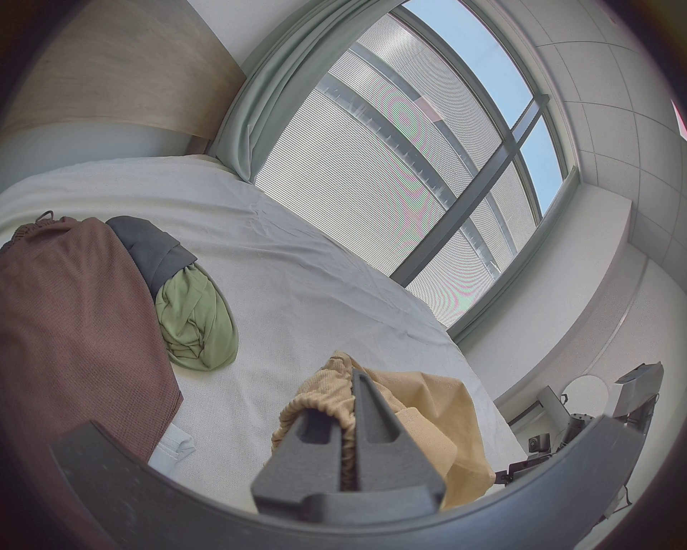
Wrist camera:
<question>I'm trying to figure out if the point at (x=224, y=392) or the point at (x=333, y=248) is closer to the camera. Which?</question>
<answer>point at (x=224, y=392)</answer>
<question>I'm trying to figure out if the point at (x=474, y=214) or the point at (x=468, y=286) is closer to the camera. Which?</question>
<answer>point at (x=474, y=214)</answer>
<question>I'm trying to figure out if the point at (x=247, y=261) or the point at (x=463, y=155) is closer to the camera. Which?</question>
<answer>point at (x=247, y=261)</answer>
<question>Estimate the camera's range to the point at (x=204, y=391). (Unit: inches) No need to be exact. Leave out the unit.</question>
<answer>6</answer>
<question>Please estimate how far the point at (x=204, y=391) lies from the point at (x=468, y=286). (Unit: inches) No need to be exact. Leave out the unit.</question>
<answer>81</answer>
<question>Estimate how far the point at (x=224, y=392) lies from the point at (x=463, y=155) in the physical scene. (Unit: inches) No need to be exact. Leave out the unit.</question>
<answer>71</answer>
